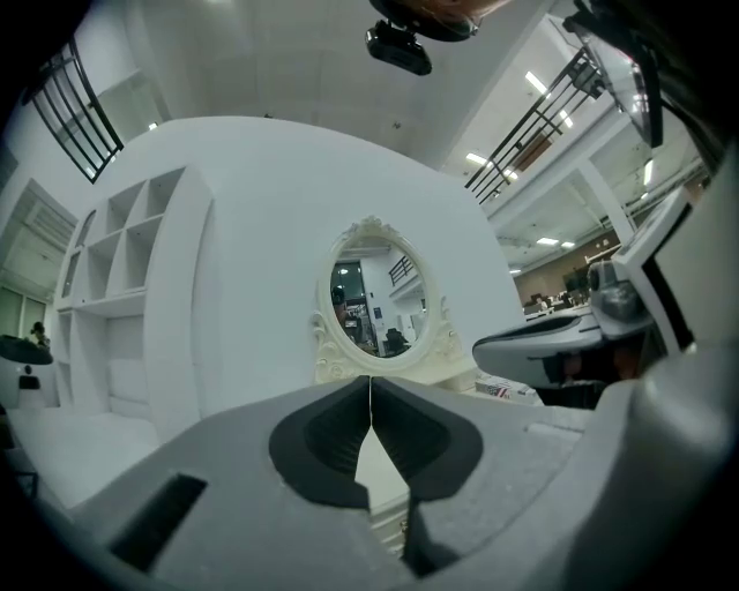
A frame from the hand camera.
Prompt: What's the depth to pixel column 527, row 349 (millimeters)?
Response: ~90 millimeters

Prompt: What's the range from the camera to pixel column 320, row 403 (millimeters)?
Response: ~73 millimeters

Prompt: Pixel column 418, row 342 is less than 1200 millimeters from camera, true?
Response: yep

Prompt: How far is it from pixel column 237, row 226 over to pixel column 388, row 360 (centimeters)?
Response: ~91.9 centimeters

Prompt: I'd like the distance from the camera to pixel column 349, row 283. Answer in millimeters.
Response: ~760 millimeters

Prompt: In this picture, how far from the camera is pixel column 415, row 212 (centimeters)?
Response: ~98.4 centimeters

